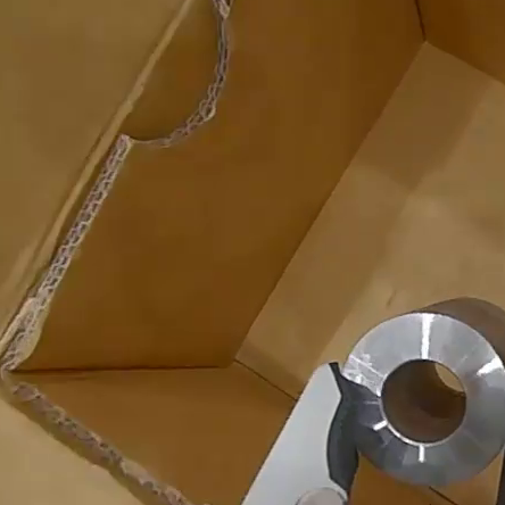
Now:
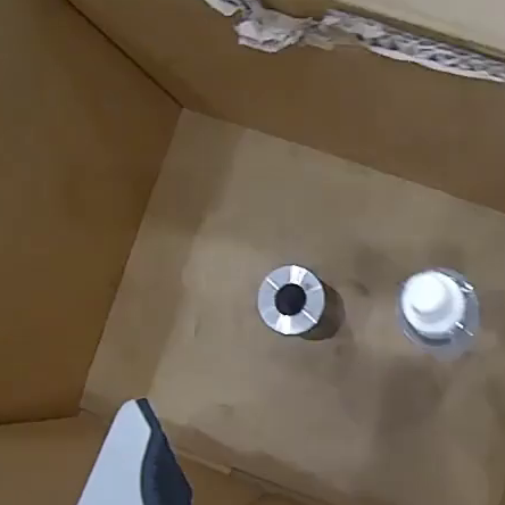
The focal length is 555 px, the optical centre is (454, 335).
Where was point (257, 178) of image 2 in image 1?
[492, 141]
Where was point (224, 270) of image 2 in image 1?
[434, 239]
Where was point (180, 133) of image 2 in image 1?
[412, 69]
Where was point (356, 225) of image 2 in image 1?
out of view
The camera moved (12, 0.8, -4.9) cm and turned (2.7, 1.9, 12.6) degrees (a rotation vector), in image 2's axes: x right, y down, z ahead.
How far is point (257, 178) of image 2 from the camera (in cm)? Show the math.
Match in image 1: (492, 141)
Lens distortion: small
With the camera's turn undone = (492, 141) rotated by (-2.7, -1.9, -12.6) degrees = (434, 168)
Disparity in x = 434 - 257 = 177 px
Pixels from centre = 434 - 454 = -20 px
Depth = (focal length * move right - pixels from centre * move ahead) / disparity = (555 * 12 - (-20) * (-4.9)) / 177 = (6660 - 98) / 177 = 6562 / 177 = 37.1 cm
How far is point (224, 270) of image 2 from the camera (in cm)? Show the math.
Match in image 1: (434, 239)
Lens distortion: small
With the camera's turn undone = (434, 239) rotated by (-2.7, -1.9, -12.6) degrees = (398, 274)
Disparity in x = 398 - 224 = 174 px
Pixels from centre = 398 - 454 = -56 px
Depth = (focal length * move right - pixels from centre * move ahead) / disparity = (555 * 12 - (-56) * (-4.9)) / 174 = (6660 - 274.4) / 174 = 6385.6 / 174 = 36.7 cm
